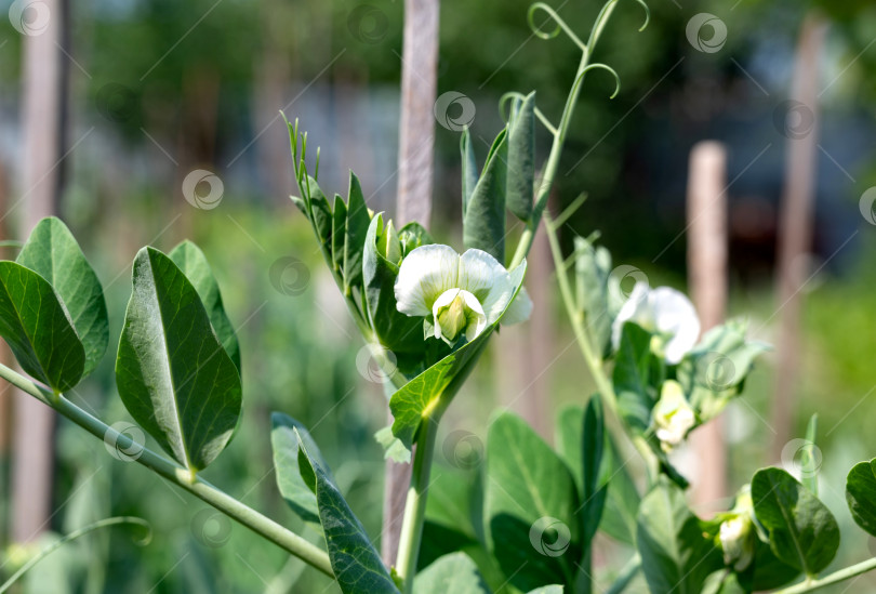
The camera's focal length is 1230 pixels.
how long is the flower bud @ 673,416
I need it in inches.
about 0.7 in
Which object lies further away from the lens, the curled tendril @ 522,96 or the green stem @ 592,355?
the green stem
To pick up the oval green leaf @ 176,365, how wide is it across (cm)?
about 2.5 cm
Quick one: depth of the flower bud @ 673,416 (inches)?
about 12.5 in
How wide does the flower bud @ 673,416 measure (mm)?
about 11 mm
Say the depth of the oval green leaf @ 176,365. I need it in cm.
about 27.8 cm
